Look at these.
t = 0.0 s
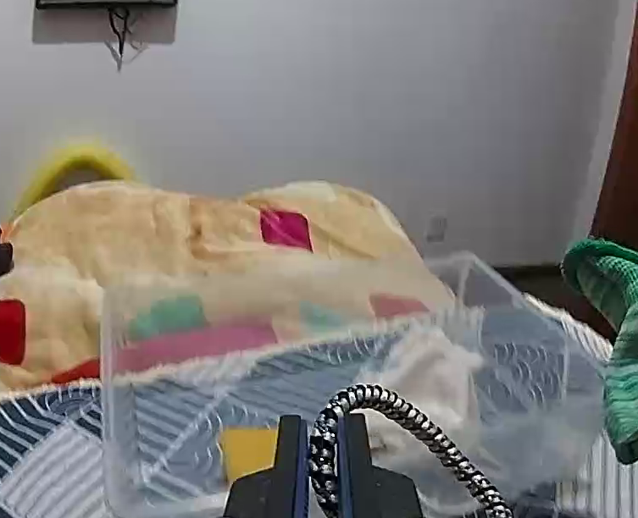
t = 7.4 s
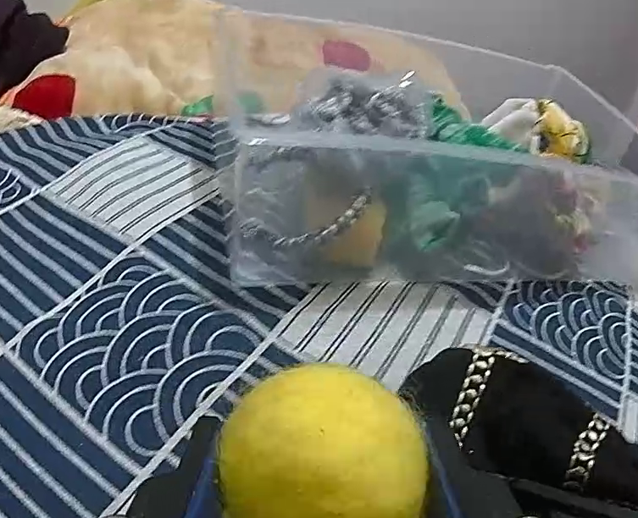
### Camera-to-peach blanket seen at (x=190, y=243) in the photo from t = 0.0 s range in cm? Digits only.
76

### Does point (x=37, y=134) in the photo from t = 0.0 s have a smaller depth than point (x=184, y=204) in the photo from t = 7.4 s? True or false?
false

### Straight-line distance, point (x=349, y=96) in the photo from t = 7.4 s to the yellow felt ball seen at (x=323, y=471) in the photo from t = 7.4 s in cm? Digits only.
17

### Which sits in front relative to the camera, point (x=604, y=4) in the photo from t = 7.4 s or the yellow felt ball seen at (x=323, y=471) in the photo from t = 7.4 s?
yellow felt ball seen at (x=323, y=471) in the photo from t = 7.4 s

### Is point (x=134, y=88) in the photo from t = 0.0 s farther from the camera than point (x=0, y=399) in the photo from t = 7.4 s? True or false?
true

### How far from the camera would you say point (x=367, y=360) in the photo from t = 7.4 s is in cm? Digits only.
20

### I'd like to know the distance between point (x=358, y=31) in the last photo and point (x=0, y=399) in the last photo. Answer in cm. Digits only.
28

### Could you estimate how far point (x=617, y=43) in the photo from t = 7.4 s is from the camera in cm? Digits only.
185

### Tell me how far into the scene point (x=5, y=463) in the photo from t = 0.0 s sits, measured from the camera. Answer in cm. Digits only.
26

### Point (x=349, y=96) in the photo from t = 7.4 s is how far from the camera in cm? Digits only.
22

